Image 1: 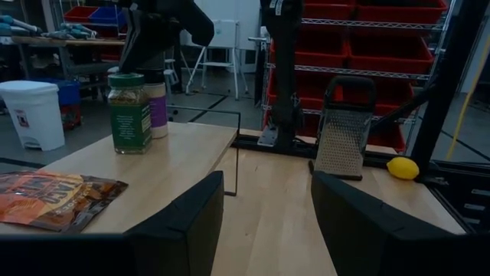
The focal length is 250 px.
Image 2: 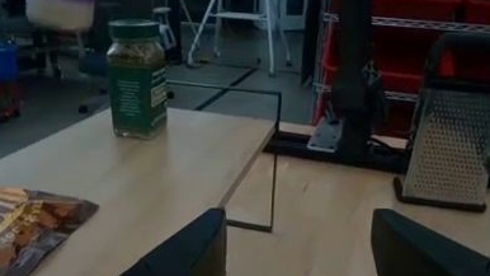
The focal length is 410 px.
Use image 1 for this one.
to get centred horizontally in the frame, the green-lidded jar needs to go right.
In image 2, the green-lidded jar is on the left.
